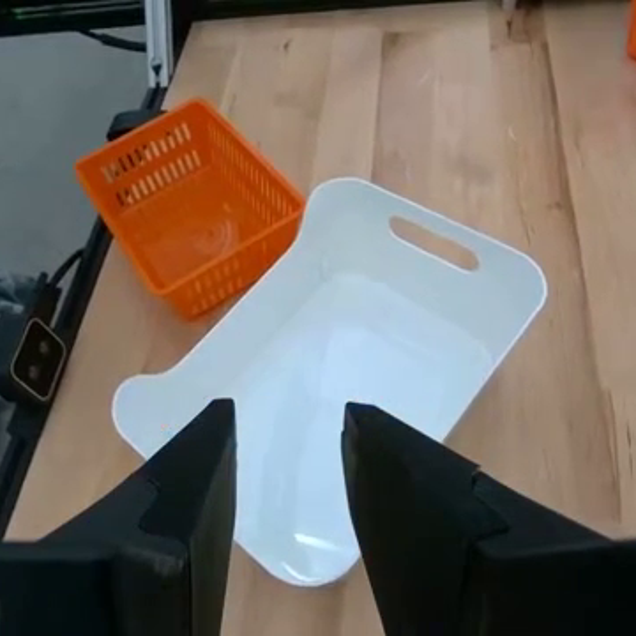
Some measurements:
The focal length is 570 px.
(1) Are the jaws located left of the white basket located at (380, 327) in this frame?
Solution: yep
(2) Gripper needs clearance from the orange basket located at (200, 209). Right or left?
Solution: right
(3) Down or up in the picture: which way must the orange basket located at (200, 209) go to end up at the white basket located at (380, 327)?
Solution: down
